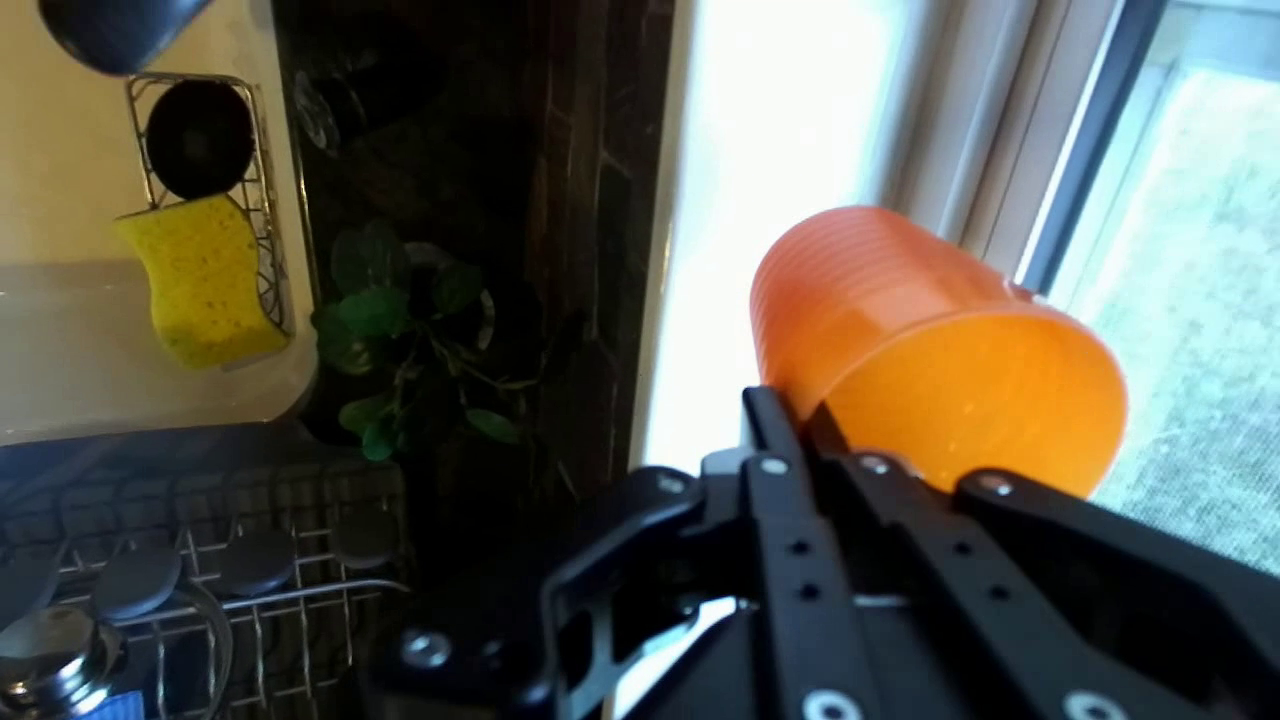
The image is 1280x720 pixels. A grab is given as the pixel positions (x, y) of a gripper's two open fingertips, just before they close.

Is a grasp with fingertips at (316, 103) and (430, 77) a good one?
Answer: No

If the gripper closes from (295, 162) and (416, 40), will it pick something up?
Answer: Yes

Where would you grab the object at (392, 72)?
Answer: [[345, 32], [401, 144]]

